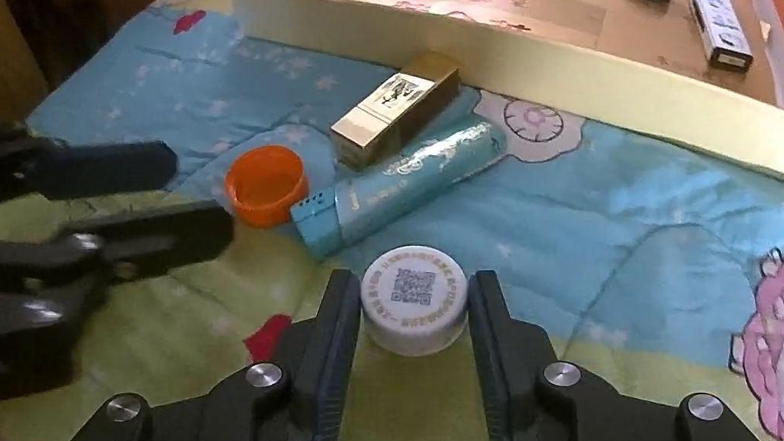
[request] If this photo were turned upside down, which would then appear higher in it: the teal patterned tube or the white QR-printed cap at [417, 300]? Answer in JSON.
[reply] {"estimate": "the white QR-printed cap"}
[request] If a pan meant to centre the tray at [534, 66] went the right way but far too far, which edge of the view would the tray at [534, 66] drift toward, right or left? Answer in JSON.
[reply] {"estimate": "left"}
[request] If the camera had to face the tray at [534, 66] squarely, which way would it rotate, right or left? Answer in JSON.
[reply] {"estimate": "right"}
